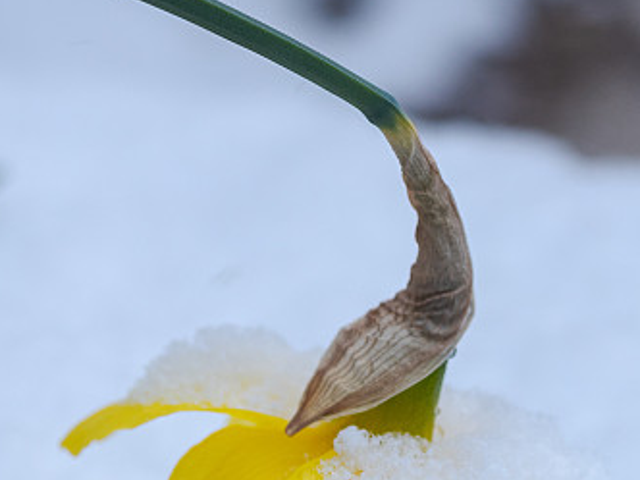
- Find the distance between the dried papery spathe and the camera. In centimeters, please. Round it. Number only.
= 37
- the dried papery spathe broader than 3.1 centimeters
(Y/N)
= N
